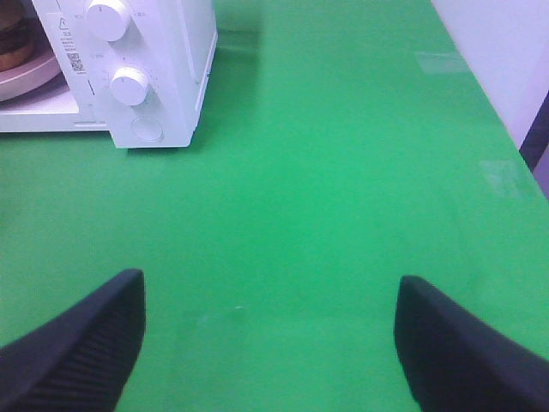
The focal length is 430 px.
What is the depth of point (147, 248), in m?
0.435
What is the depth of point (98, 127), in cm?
53.8
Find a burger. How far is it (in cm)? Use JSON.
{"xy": [15, 39], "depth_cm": 59.2}
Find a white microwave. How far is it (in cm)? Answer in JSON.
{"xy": [121, 68], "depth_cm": 44.2}
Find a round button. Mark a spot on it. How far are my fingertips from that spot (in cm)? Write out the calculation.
Where the fingertips would meet: pixel (275, 301), depth: about 12.0 cm
Round button: pixel (107, 16), depth: about 39.1 cm
Forward = object depth - fingertip depth = 39.1 - 12.0 = 27.1 cm
Right of the fingertips: about -15.1 cm
Down from the fingertips: about -18.7 cm
Total distance = sqrt(forward^2 + right^2 + down^2) = sqrt(27.1^2 + (-15.1)^2 + (-18.7)^2) = 36.2 cm
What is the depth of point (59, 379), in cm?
7.1
